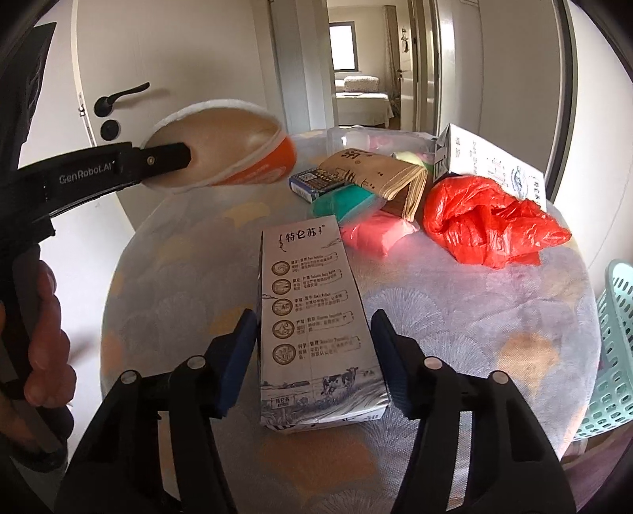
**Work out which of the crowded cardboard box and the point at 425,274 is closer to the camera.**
crowded cardboard box not visible

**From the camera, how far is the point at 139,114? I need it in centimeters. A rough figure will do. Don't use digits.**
forty centimetres

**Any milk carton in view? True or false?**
true

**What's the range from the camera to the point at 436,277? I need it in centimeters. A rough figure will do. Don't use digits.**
fifteen centimetres

